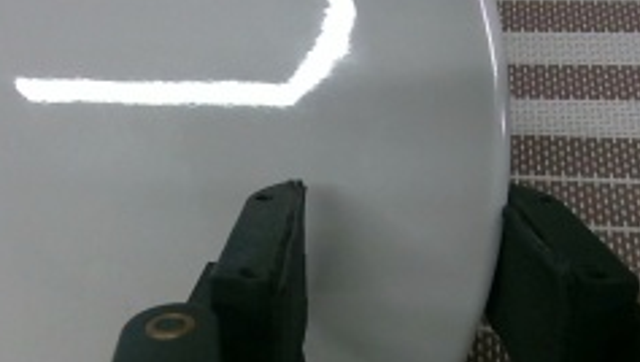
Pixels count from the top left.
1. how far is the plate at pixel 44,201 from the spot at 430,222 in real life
8.5cm.
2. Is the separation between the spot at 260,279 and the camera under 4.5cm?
No.
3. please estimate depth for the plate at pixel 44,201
12.9cm.
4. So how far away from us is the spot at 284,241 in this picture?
8.0cm.
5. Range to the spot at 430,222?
9.4cm.
